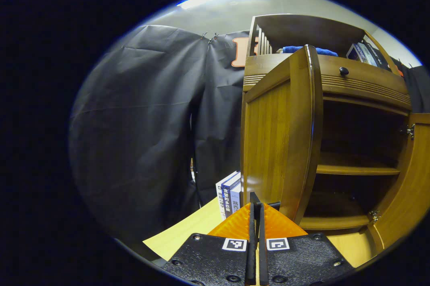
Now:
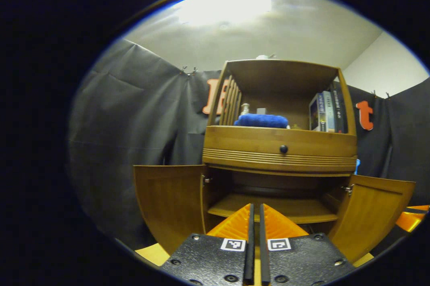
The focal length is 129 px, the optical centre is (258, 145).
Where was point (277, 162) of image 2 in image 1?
[339, 85]
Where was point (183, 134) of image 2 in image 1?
[212, 88]
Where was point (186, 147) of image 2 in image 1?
[216, 102]
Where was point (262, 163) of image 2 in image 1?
[322, 85]
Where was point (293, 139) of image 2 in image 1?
[349, 66]
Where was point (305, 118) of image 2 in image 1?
hidden
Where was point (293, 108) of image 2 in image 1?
hidden
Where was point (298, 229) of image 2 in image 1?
on the gripper
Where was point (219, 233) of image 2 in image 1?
on the gripper
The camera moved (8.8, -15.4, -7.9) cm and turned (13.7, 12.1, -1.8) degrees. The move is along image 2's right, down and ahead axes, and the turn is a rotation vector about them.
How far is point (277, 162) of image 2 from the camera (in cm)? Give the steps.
Same point in image 1: (339, 85)
Lens distortion: too large to triangulate
Depth by eye ≈ 38.6 cm
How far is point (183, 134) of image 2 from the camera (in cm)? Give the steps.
Same point in image 1: (212, 88)
Lens distortion: too large to triangulate
Depth by eye ≈ 78.5 cm
